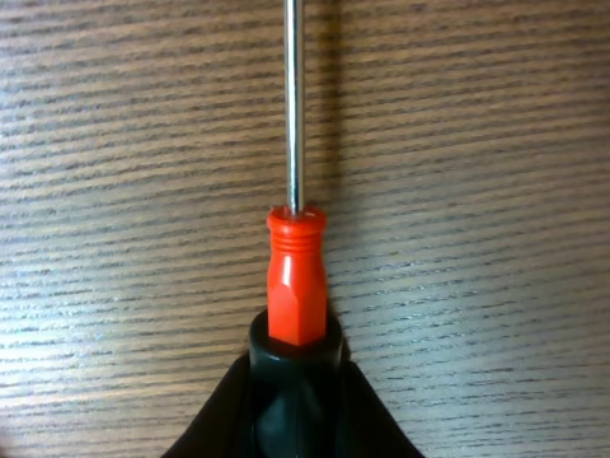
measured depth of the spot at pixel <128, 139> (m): 0.073
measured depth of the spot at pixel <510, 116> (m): 0.076
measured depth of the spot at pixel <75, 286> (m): 0.084
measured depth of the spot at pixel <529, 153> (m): 0.079
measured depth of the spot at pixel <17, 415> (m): 0.098
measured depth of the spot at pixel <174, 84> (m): 0.069
